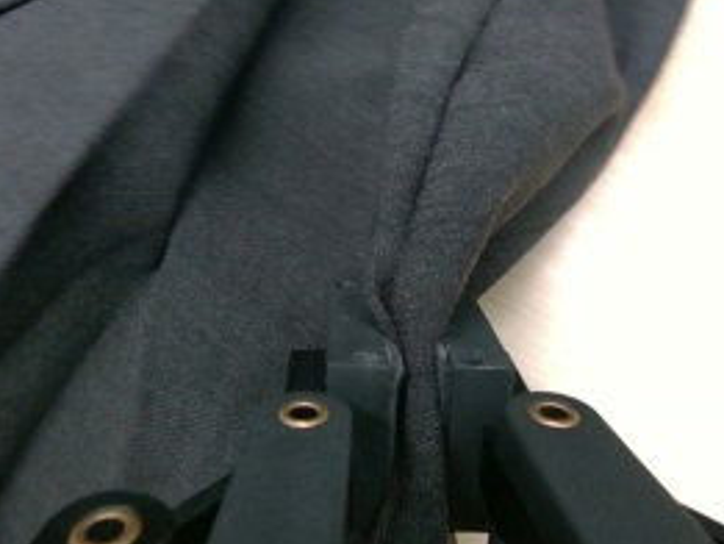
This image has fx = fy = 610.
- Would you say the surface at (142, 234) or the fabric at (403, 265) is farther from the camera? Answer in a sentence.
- Of the surface at (142, 234) and the fabric at (403, 265), the more remote from the camera is the surface at (142, 234).
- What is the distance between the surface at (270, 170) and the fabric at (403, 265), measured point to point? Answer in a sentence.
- Going straight from the surface at (270, 170) to the fabric at (403, 265) covers 0.079 metres.
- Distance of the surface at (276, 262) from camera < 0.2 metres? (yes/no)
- Yes.
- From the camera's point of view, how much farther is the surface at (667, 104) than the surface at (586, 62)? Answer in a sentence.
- Measured from the camera, the surface at (667, 104) sits behind the surface at (586, 62) by 0.045 metres.
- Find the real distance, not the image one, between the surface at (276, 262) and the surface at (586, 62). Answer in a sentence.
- The distance separating the surface at (276, 262) and the surface at (586, 62) is roughly 0.081 metres.
